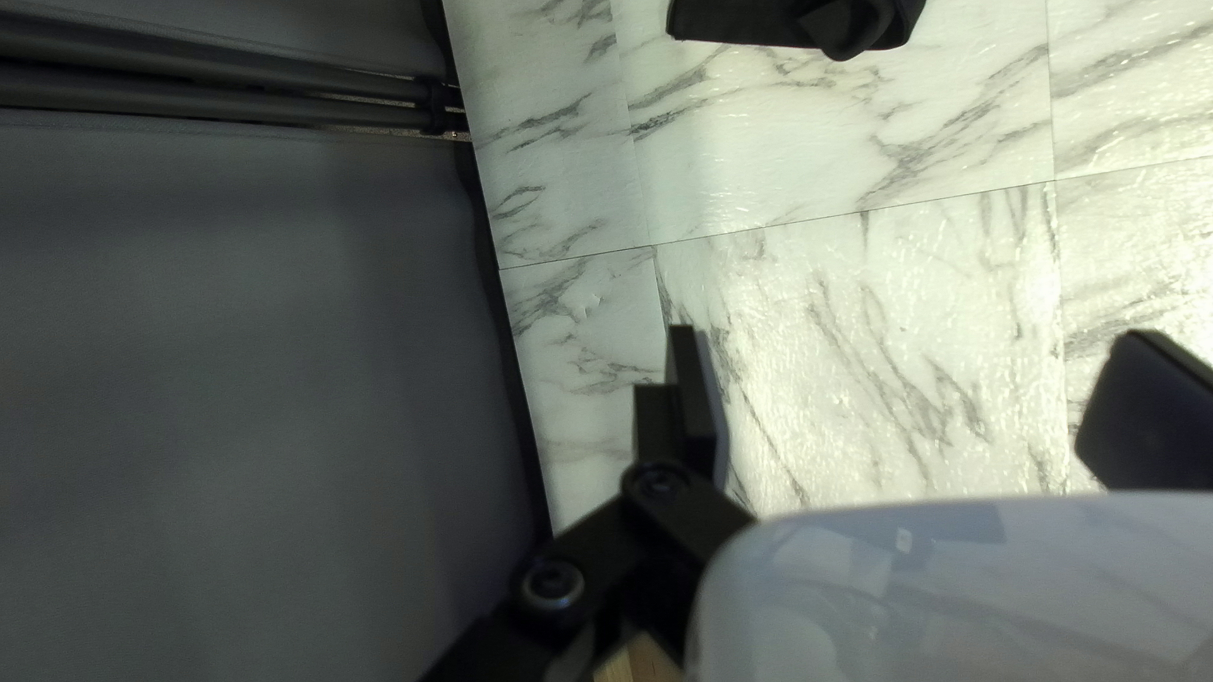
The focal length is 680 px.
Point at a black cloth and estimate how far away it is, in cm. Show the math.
Position in the image: (844, 27)
Edges: (667, 30), (911, 30)
Apparent size = 911 - 667 = 244 px
True size: about 18.2 cm
Depth = focal length * true size / apparent size = 680 * 18.2 / 244 = 50.7 cm
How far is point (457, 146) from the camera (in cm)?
65.0
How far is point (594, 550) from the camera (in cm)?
9.7
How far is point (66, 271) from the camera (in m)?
0.35
